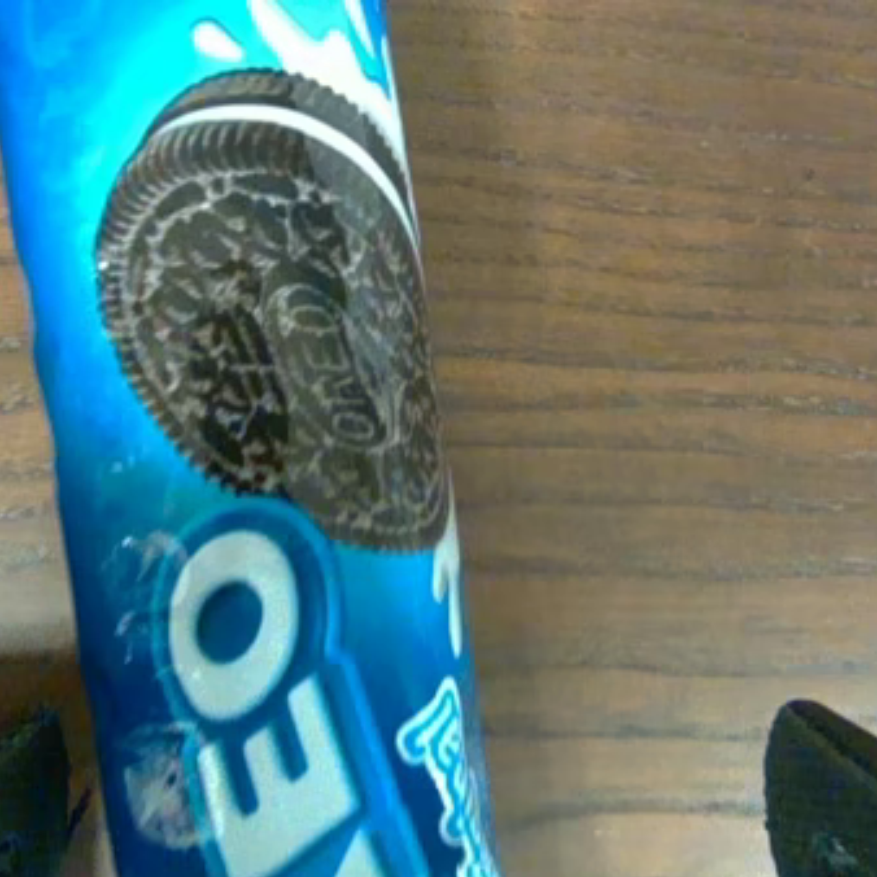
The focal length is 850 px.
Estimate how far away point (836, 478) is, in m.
0.131
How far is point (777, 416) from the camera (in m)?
0.129
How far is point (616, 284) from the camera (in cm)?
12.4
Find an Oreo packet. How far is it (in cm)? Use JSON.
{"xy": [201, 141], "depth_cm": 7.4}
